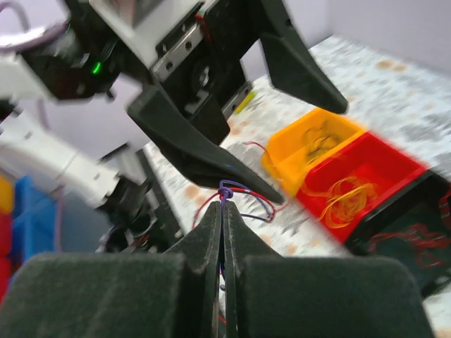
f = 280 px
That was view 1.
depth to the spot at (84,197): 49 cm
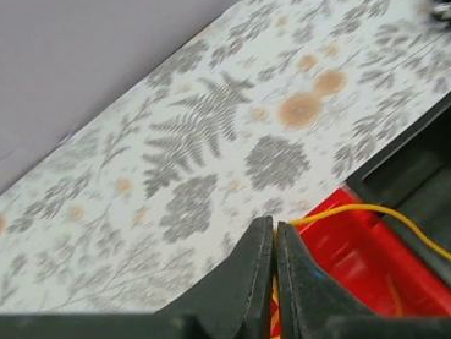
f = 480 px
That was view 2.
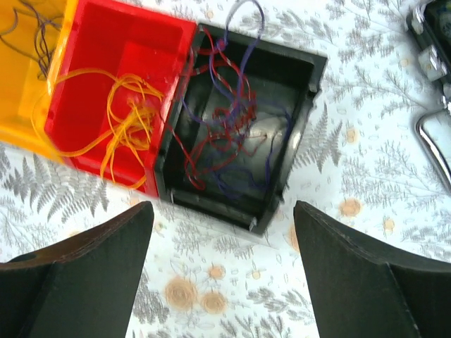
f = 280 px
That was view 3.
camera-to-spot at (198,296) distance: 34 cm
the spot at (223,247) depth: 33 cm
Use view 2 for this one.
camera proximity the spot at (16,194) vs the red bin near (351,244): the red bin near (351,244)
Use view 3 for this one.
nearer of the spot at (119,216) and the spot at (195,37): the spot at (119,216)
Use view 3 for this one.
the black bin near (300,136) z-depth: 24 cm
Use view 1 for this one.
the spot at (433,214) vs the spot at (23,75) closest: the spot at (23,75)
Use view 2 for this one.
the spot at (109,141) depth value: 54 cm
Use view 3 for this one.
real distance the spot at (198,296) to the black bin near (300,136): 23 cm
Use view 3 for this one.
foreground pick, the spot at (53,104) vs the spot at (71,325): the spot at (71,325)
